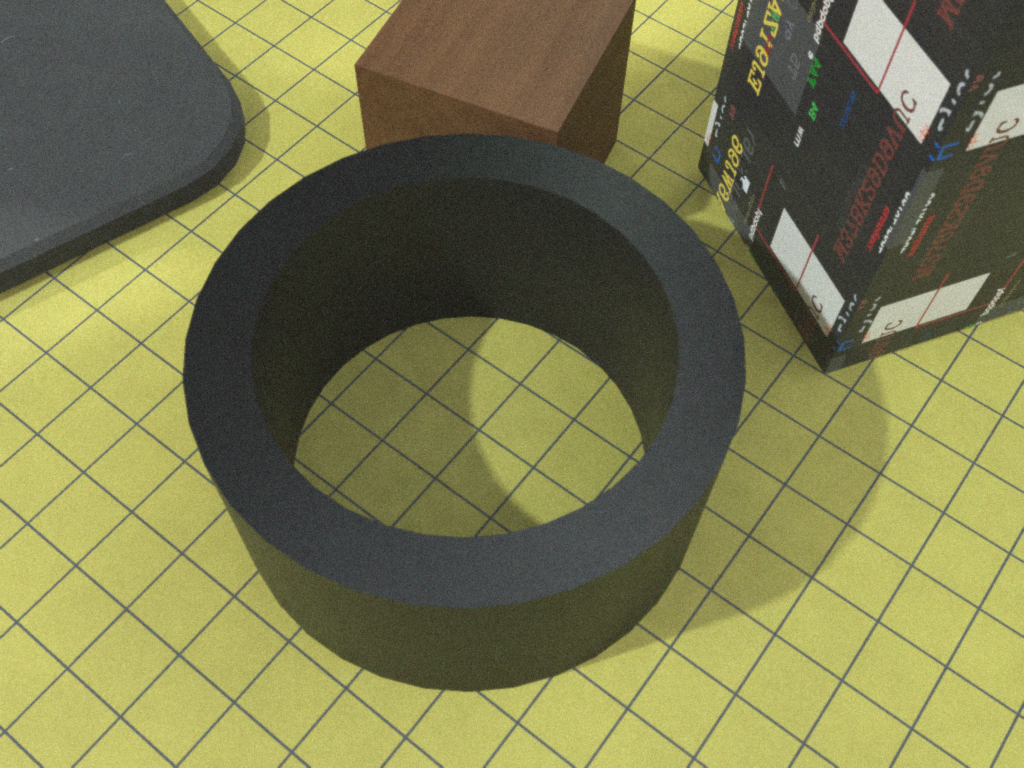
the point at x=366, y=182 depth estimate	8.2 inches
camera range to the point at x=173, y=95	10.7 inches
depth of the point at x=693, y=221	10.5 inches
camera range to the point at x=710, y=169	10.6 inches
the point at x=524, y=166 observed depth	8.3 inches
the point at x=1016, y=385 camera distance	9.6 inches
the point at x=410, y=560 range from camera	6.6 inches
